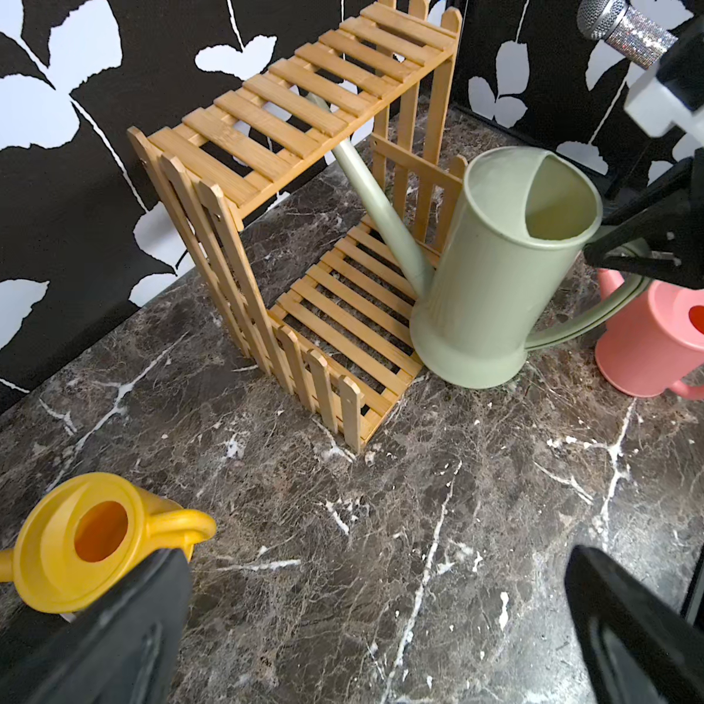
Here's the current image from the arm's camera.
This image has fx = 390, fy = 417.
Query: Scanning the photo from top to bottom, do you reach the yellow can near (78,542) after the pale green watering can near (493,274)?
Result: yes
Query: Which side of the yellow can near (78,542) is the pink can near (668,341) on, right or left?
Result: right
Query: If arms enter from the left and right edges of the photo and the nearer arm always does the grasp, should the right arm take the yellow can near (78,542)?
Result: no
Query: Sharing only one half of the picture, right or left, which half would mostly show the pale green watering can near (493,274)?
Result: right
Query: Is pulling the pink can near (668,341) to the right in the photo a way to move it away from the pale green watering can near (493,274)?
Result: yes
